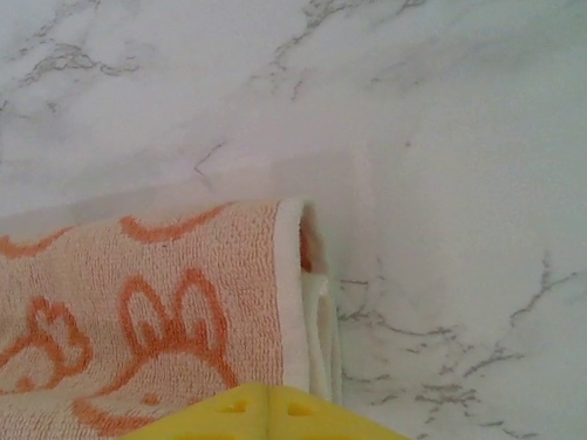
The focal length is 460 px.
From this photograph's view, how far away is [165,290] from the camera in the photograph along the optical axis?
0.132 metres

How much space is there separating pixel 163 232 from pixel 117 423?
0.054 meters

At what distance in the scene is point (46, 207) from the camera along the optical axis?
183 millimetres

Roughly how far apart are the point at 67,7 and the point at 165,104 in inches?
3.02

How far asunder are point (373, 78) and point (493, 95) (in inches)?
1.32

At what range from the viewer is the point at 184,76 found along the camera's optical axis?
0.543ft

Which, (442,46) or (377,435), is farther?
(442,46)

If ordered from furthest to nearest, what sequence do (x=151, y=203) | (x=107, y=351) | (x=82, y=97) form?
(x=82, y=97)
(x=151, y=203)
(x=107, y=351)

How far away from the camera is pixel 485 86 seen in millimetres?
127

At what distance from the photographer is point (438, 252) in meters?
0.125

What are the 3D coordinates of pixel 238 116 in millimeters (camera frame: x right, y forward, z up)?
(-19, 155, 35)

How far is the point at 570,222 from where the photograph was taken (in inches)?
4.54

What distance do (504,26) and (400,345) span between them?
0.296ft

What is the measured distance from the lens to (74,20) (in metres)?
0.192

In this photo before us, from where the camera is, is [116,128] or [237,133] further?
[116,128]

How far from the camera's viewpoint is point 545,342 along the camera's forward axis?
4.48 inches

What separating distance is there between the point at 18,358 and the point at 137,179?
0.255ft

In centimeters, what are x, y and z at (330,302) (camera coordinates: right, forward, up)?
(1.0, 12.6, -2.2)

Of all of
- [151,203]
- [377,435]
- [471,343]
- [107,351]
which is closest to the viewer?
[377,435]

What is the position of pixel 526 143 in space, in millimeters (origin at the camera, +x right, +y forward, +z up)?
(59, 122, 20)

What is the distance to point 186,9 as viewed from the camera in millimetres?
169

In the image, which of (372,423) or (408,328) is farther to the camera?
(408,328)

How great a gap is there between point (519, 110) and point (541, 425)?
0.256 feet
